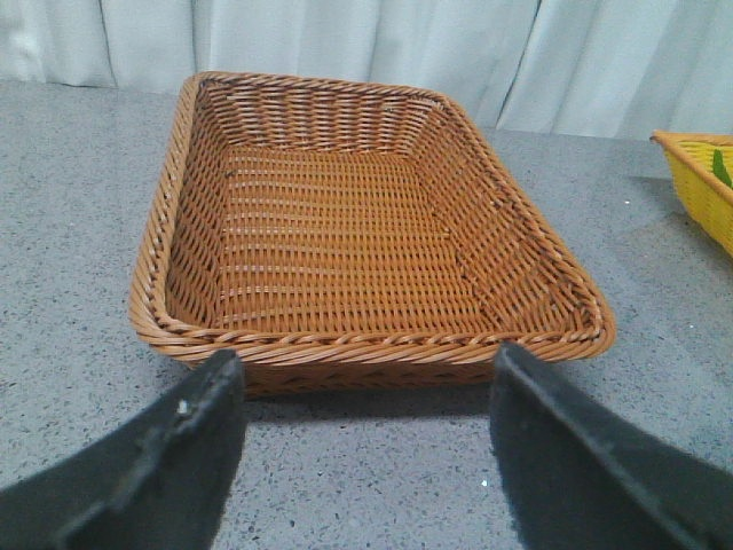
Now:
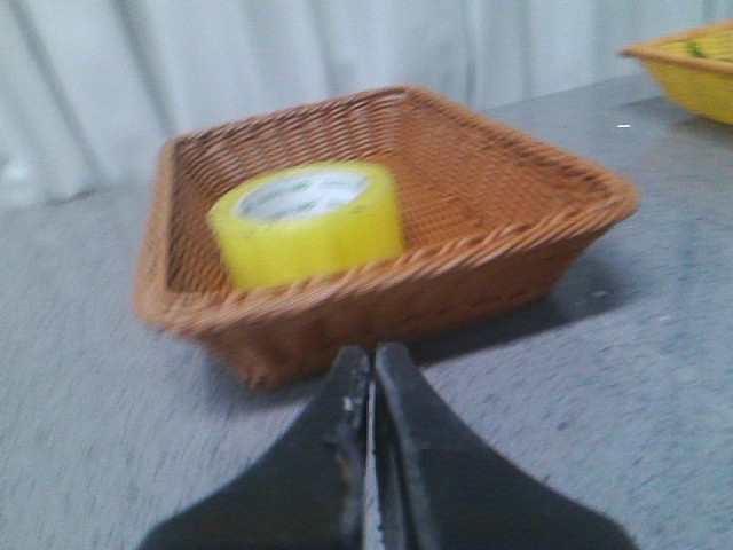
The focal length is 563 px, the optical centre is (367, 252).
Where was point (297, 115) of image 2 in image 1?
[330, 89]
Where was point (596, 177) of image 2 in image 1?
[584, 298]
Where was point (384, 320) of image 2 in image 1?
[355, 373]
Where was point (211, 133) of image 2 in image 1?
[241, 79]
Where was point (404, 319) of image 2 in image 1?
[374, 374]
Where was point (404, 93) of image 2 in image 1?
[440, 103]
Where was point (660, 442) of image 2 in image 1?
out of view
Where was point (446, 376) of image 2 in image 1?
[393, 437]
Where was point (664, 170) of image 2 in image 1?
[647, 269]
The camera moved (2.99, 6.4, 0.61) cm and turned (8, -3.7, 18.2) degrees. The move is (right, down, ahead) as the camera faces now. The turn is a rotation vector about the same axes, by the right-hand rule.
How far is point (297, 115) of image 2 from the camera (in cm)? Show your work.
In image 1: (330, 89)
Lens distortion: small
Corrected for the turn = (330, 89) rotated by (-8, 3.7, -18.2) degrees = (331, 184)
Shift in y = 184 - 115 = 69 px
Pixels from centre = 184 - 252 = -68 px
Depth = (focal length × move down - pixels from centre × move ahead) / shift = (563 × 6.4 - (-68) × 0.61) / 69 = (3603.2 - (-41.48)) / 69 = 3644.68 / 69 = 52.8 cm
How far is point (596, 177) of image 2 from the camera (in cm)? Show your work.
In image 1: (584, 298)
Lens distortion: small
Corrected for the turn = (584, 298) rotated by (-8, 3.7, -18.2) degrees = (646, 300)
Shift in y = 300 - 177 = 123 px
Pixels from centre = 300 - 252 = 48 px
Depth = (focal length × move down - pixels from centre × move ahead) / shift = (563 × 6.4 - 48 × 0.61) / 123 = (3603.2 - 29.28) / 123 = 3573.92 / 123 = 29.1 cm
